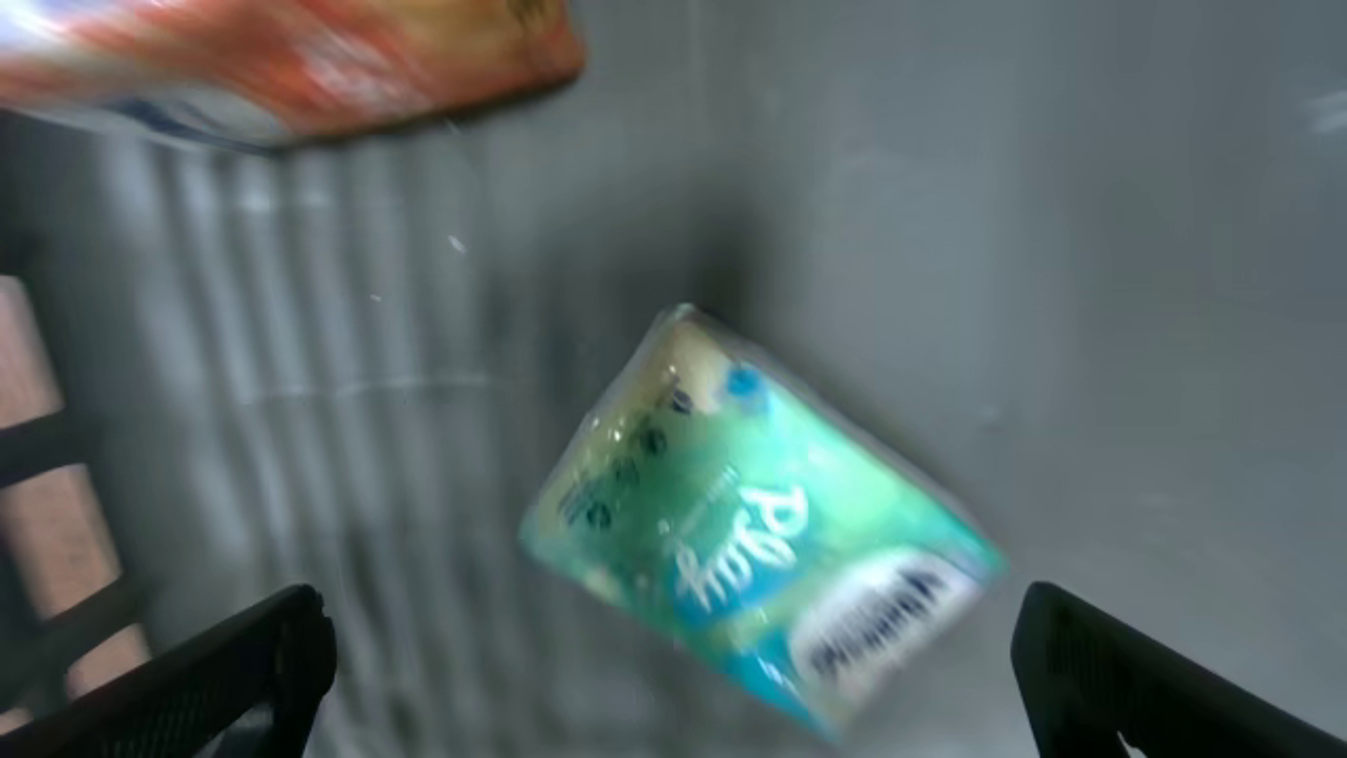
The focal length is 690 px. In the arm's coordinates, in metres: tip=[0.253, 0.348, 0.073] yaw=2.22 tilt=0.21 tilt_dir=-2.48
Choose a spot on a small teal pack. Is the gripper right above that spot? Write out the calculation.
Small teal pack: pixel (731, 514)
Spot straight below the gripper: (671, 479)
Offset right in the image: about 0.011 m
Offset up in the image: about 0.002 m
Image right, in the arm's axes = (cos(yaw), sin(yaw)) = (cos(2.22), sin(2.22)) = (-0.605, 0.797)
Image up, in the arm's axes = (-sin(yaw), cos(yaw)) = (-0.797, -0.605)
Move = offset right * image right + offset up * image up = 0.011 * (-0.605, 0.797) + 0.002 * (-0.797, -0.605) = (-0.008, 0.008) m
New position = tip + move = (0.253, 0.348) + (-0.008, 0.008) = (0.245, 0.356) m
Distance to move = sqrt((-0.008)^2 + 0.008^2) = 0.011 m
Lined up (within 0.02 m)? 0.011 < 0.02, so yes
